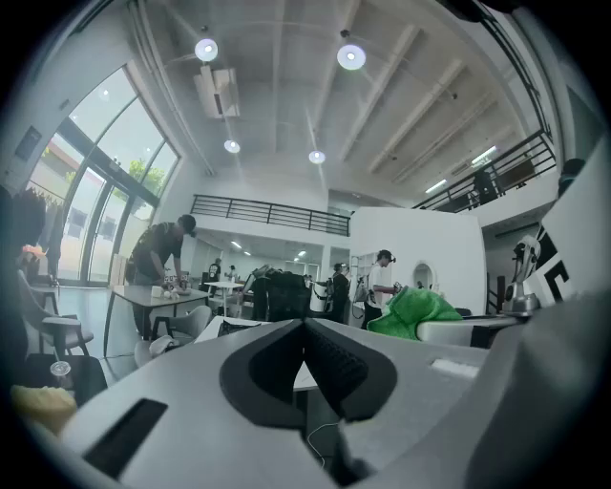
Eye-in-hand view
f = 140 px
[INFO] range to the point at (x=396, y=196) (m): 5.75
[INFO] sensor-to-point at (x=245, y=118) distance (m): 3.60
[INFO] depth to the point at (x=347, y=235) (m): 5.13
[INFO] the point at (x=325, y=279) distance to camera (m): 4.66
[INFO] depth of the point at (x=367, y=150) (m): 4.72
